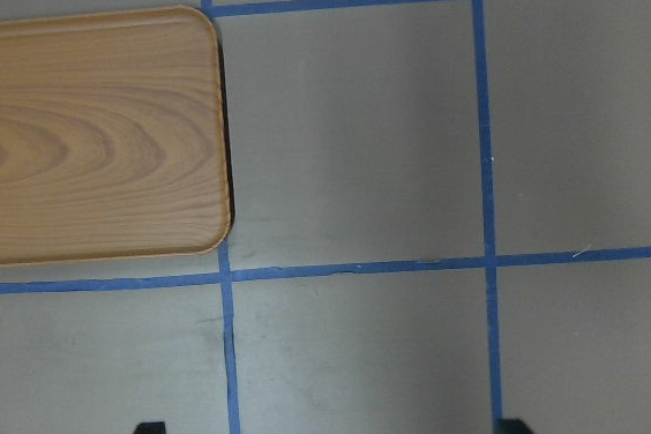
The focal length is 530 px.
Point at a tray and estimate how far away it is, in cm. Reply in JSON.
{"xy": [69, 137], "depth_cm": 49.4}
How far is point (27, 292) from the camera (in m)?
0.504
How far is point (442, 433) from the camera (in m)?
0.495
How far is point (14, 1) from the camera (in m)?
0.492
